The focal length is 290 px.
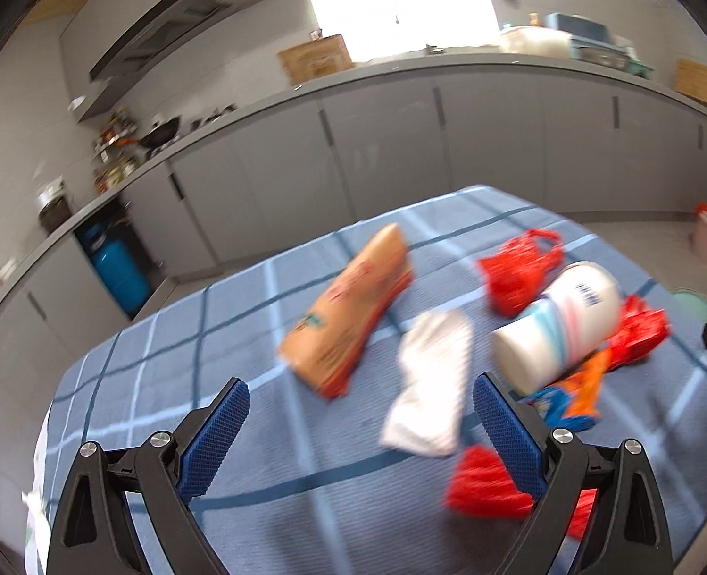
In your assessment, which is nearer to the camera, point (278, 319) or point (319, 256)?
point (278, 319)

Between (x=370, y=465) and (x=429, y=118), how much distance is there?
109.2 cm

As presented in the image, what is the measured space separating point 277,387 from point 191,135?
129.9 cm

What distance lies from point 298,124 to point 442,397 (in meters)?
1.12

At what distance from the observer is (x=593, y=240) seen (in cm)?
26.4

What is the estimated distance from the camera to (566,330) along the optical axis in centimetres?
14.2

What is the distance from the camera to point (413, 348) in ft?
0.65

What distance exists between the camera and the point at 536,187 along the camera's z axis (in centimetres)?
100.4

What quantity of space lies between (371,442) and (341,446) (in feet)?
0.07

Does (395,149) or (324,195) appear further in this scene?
(324,195)

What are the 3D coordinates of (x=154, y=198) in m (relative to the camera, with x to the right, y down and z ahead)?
(-1.072, -0.486, 1.256)

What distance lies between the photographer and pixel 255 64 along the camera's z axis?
125.1cm

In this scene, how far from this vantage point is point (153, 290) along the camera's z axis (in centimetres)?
156.8

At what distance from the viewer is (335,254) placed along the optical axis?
1.199 feet

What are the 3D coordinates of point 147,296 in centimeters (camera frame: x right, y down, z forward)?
(-129.5, 4.6, 150.4)

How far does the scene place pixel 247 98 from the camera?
54.71 inches

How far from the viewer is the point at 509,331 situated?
0.527ft

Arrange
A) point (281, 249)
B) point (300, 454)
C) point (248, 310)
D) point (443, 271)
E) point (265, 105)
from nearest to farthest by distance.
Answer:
point (300, 454)
point (443, 271)
point (248, 310)
point (265, 105)
point (281, 249)

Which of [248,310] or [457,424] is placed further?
[248,310]

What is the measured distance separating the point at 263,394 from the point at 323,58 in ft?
5.01

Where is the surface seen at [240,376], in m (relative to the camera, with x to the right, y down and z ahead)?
(-0.107, 0.083, 0.251)

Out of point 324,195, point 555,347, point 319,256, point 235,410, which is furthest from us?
point 324,195

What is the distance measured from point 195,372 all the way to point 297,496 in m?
0.18
